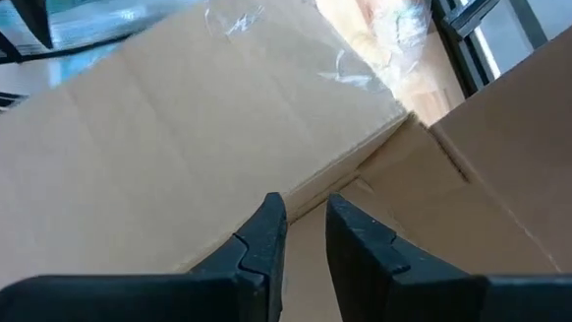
depth from camera for the point at (305,223)
A) 0.114 m
B) 0.266 m
C) 0.407 m
D) 0.174 m
Answer: B)
Distance of the point at (542,156) from the lens?
A) 0.124 m
B) 0.069 m
Answer: A)
What's the length of the vector from the point at (484,228) to the point at (313,192)?
A) 0.155 m
B) 0.090 m
C) 0.030 m
D) 0.052 m
Answer: B)
Work out how much farther the point at (313,192) lies from the camera than the point at (515,156) does.
A) 0.027 m
B) 0.014 m
C) 0.051 m
Answer: C)
Work out how far the point at (210,11) is from the camera's viewpoint.
A) 0.169 m
B) 0.256 m
C) 0.390 m
Answer: A)
In terms of distance to the camera, which is greater: the point at (484,228) or the point at (350,1)?
A) the point at (484,228)
B) the point at (350,1)
Answer: B)
Find the distance between the point at (210,11) and the point at (542,156).
A) 0.166 m
B) 0.091 m
Answer: A)
